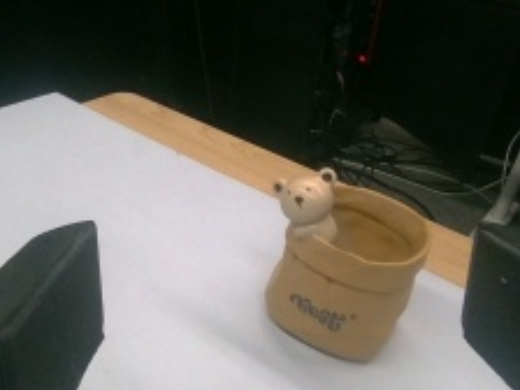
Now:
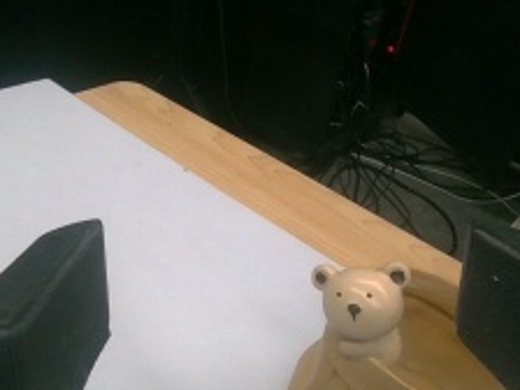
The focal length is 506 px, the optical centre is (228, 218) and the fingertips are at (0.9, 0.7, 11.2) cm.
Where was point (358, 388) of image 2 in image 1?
[309, 261]
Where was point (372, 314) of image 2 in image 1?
[311, 202]
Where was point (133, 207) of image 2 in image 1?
[138, 183]
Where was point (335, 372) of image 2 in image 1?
[294, 255]
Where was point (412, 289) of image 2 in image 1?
[348, 202]
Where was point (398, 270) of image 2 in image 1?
[327, 173]
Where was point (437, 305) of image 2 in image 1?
[370, 214]
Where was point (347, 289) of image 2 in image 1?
[294, 189]
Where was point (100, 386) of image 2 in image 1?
[121, 300]
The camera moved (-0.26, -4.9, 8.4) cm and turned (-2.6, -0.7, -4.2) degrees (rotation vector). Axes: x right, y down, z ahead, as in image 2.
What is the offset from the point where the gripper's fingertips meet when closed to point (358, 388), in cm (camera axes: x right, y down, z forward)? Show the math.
Match in image 1: (309, 261)
Lens distortion: small
Without the rotation = (309, 261) rotated by (2.6, 0.7, 4.2) degrees = (313, 244)
Parallax in y = 244 - 388 = -144 px
Pixels from centre = 244 - 218 = 26 px
Depth = (focal length * move down - pixels from centre * move ahead) / parallax = (506 * (-4.9) - 26 * 8.4) / (-144) = (-2479.4 - 218.4) / (-144) = -2697.8 / (-144) = 18.7 cm
Right of the camera = (x - centre x) * depth / focal length = (358 - 228) * 18.7 / 506 = 4.8 cm
Down from the camera = (y - centre y) * depth / focal length = (388 - 218) * 18.7 / 506 = 6.3 cm
Offset = (right, down, depth) - fingertips = (4.8, 6.3, 18.7) - (0.9, 0.7, 11.2) = (3.9, 5.6, 7.5) cm
Is that point where the fingertips would close? no
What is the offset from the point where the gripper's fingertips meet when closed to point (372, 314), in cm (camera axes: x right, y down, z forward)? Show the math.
Match in image 1: (311, 202)
Lens distortion: small
Without the rotation = (311, 202) rotated by (2.6, 0.7, 4.2) degrees = (319, 185)
Parallax in y = 185 - 314 = -129 px
Pixels from centre = 185 - 218 = -33 px
Depth = (focal length * move down - pixels from centre * move ahead) / parallax = (506 * (-4.9) - (-33) * 8.4) / (-129) = (-2479.4 - (-277.2)) / (-129) = -2202.2 / (-129) = 17.1 cm
Right of the camera = (x - centre x) * depth / focal length = (372 - 228) * 17.1 / 506 = 4.9 cm
Down from the camera = (y - centre y) * depth / focal length = (314 - 218) * 17.1 / 506 = 3.2 cm
Offset = (right, down, depth) - fingertips = (4.9, 3.2, 17.1) - (0.9, 0.7, 11.2) = (4.0, 2.5, 5.9) cm
Is that point where the fingertips would close? no
